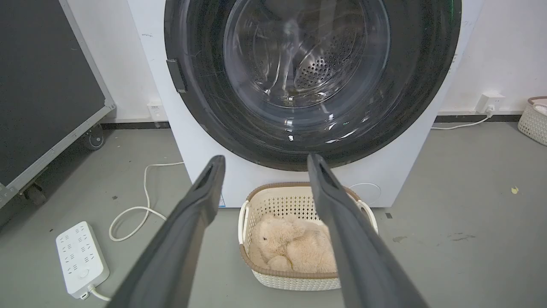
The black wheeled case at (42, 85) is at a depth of 743 mm.
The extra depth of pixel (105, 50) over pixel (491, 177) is 181 mm.
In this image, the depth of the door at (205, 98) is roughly 419 mm.
